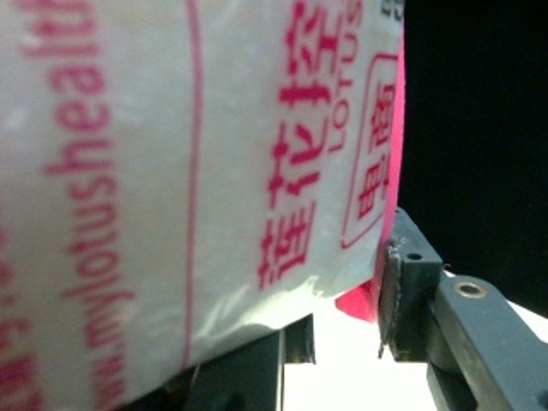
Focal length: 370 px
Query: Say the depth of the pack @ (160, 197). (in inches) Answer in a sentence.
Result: From the viewpoint of this photo, the pack @ (160, 197) is 1.9 inches away.
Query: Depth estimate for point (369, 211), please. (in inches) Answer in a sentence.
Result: Point (369, 211) is at a depth of 3.1 inches.
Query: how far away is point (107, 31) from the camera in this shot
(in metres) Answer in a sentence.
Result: The z-distance from the camera to point (107, 31) is 0.039 metres.
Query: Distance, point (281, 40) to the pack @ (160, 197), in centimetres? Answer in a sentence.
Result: A string stretched from point (281, 40) to the pack @ (160, 197) would measure 2.6 centimetres.
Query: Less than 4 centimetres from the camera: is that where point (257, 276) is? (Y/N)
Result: N
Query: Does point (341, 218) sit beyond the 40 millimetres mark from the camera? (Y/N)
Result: Y
